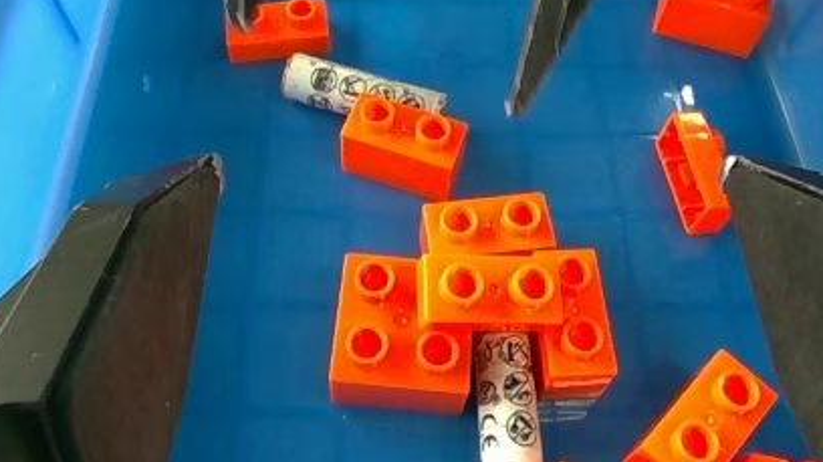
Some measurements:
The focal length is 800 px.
need distance the square orange toy brick at 400,146 to the orange curved block at 704,428
Answer:
Around 95 mm
I'm curious how long the square orange toy brick at 400,146 is.
Answer:
Around 30 mm
depth from camera for the square orange toy brick at 400,146
Answer:
Around 203 mm
